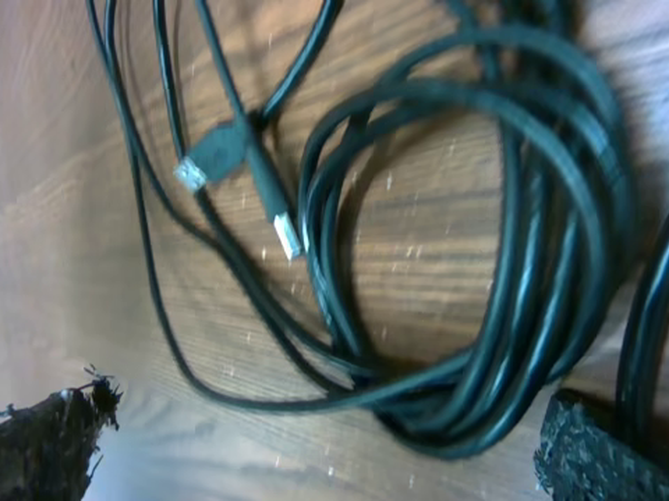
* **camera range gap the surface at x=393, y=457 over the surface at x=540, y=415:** 1.3 inches.
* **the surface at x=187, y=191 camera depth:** 8.2 inches.
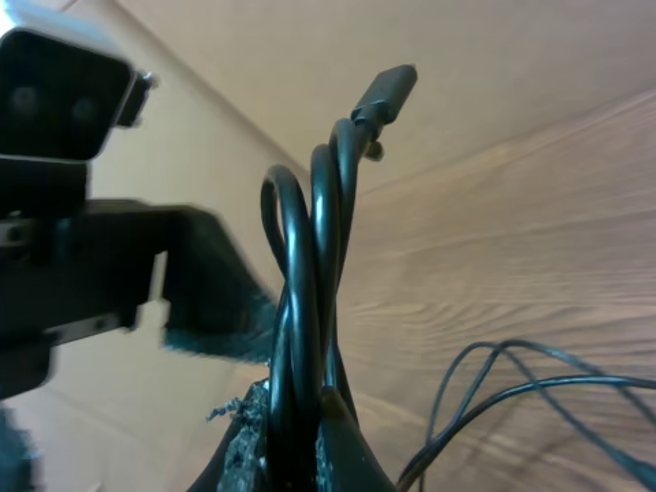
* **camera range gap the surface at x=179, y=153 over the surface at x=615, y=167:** 18.6 inches.
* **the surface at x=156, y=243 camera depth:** 7.6 inches.
